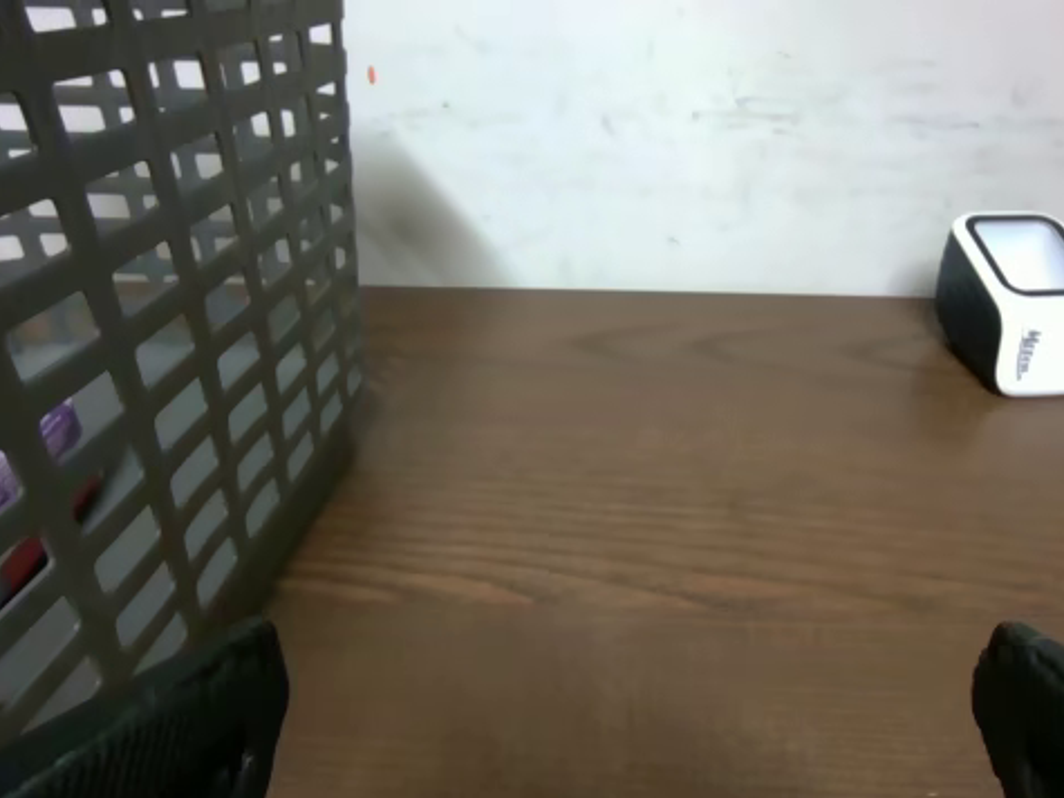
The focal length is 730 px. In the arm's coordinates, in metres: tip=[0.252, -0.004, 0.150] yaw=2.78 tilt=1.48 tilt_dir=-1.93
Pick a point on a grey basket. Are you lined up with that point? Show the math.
Grey basket: pixel (131, 245)
Where the gripper would land if it went straight down: below the picture
Error right in the picture ≈ -0.146 m
Error up in the picture ≈ 0.140 m
Picture right, in the arm's axes = (cos(yaw), sin(yaw)) = (cos(2.78), sin(2.78)) = (-0.935, 0.354)
Picture up, in the arm's axes = (-sin(yaw), cos(yaw)) = (-0.354, -0.935)
Move = error right * picture right + error up * picture up = -0.146 * (-0.935, 0.354) + 0.140 * (-0.354, -0.935) = (0.087, -0.183) m
New position = tip + move = (0.252, -0.004) + (0.087, -0.183) = (0.339, -0.187) m
Length of the move = sqrt(0.087^2 + (-0.183)^2) = 0.203 m
Lined up (within 0.02 m)? 0.203 >= 0.02, so no
